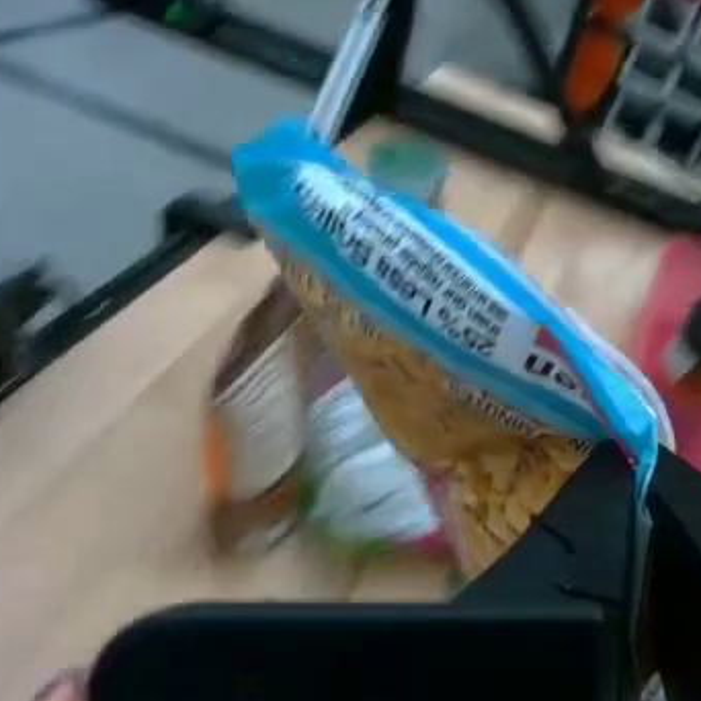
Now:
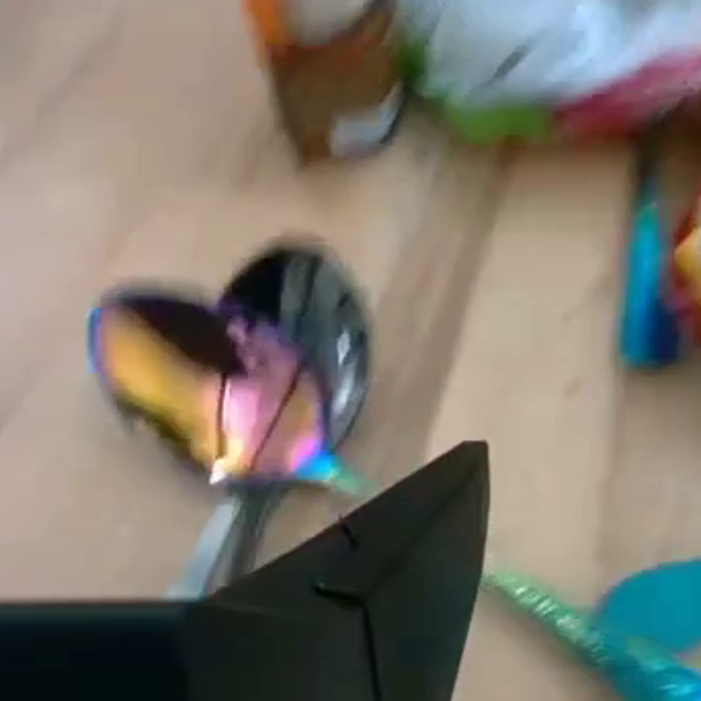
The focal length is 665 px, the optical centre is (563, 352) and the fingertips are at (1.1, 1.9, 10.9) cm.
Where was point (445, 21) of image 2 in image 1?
[333, 474]
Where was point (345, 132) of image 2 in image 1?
[250, 539]
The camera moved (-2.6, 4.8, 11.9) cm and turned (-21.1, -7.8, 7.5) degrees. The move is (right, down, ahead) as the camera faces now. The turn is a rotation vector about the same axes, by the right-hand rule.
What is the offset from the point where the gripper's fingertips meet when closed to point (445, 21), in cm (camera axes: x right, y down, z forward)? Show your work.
Same point in image 1: (333, 474)
Lens distortion: small
Without the rotation = (333, 474) rotated by (21.1, 7.8, -7.5) degrees = (433, 249)
Shift in y = 249 - 21 = 228 px
Pixels from centre = 249 - 352 = -103 px
Depth = (focal length * move down - pixels from centre * move ahead) / shift = (665 * 4.8 - (-103) * 11.9) / 228 = (3192 - (-1225.7)) / 228 = 4417.7 / 228 = 19.4 cm
Right of the camera = (x - centre x) * depth / focal length = (445 - 563) * 19.4 / 665 = -3.4 cm
Down from the camera = (y - centre y) * depth / focal length = (21 - 352) * 19.4 / 665 = -9.7 cm
Offset = (right, down, depth) - fingertips = (-3.4, -9.7, 19.4) - (1.1, 1.9, 10.9) = (-4.5, -11.6, 8.5) cm
Between the fingers? no
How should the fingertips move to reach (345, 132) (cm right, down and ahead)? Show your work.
Same point in image 1: (250, 539)
Lens distortion: small
Without the rotation = (250, 539) rotated by (21.1, 7.8, -7.5) degrees = (374, 317)
Shift in y = 317 - 132 = 185 px
Pixels from centre = 317 - 352 = -35 px
Depth = (focal length * move down - pixels from centre * move ahead) / shift = (665 * 4.8 - (-35) * 11.9) / 185 = (3192 - (-416.5)) / 185 = 3608.5 / 185 = 19.5 cm
Right of the camera = (x - centre x) * depth / focal length = (345 - 563) * 19.5 / 665 = -6.4 cm
Down from the camera = (y - centre y) * depth / focal length = (132 - 352) * 19.5 / 665 = -6.5 cm
Offset = (right, down, depth) - fingertips = (-6.4, -6.5, 19.5) - (1.1, 1.9, 10.9) = (-7.5, -8.4, 8.6) cm
Between the fingers? no
